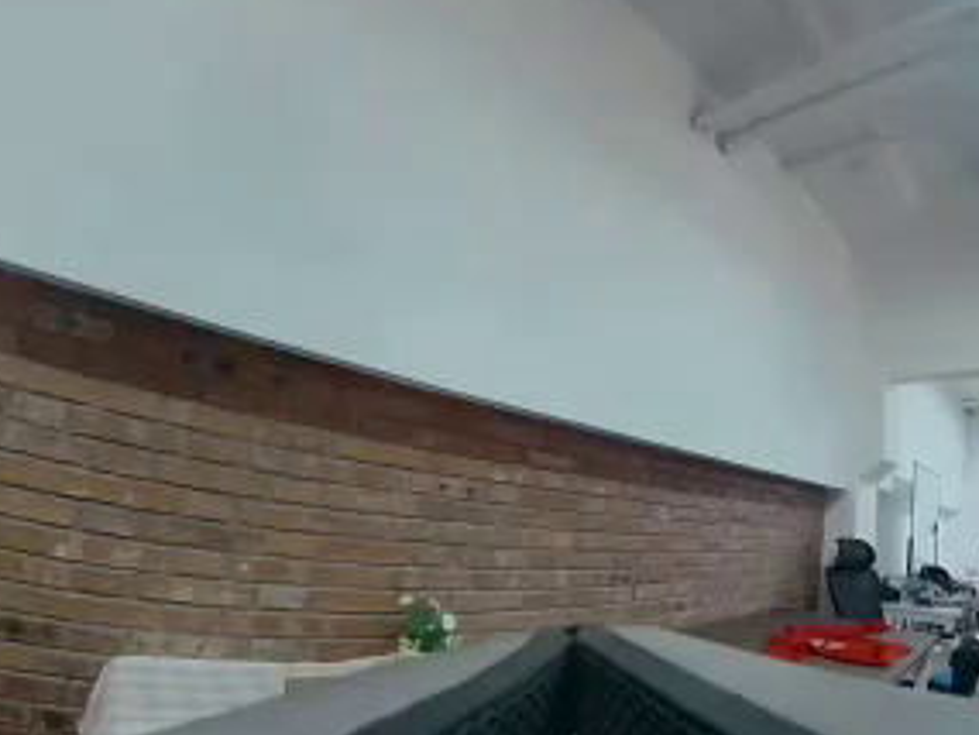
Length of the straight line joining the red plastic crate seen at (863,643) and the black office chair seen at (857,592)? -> approximately 1.059 m
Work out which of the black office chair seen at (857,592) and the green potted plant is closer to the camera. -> the green potted plant
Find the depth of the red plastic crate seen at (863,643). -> approximately 1.708 m
